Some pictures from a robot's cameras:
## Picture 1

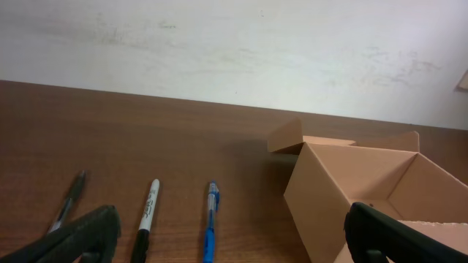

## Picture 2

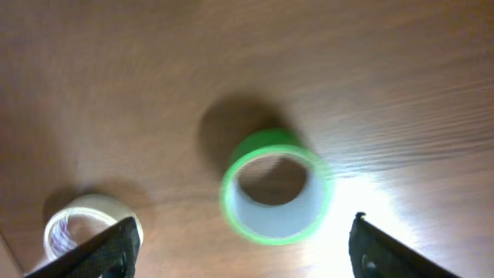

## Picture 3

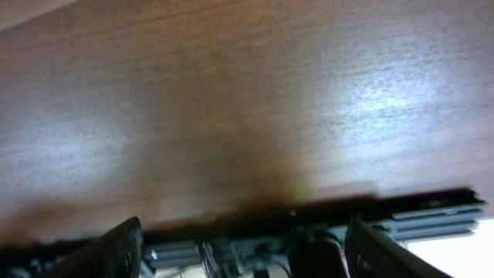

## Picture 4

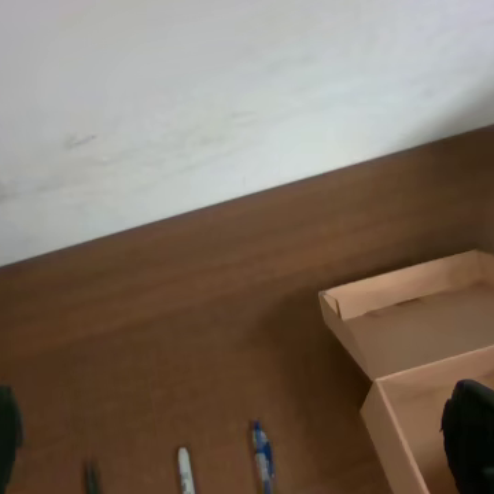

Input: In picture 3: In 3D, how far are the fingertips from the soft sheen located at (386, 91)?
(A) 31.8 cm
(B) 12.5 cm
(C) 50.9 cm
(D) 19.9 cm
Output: (D) 19.9 cm
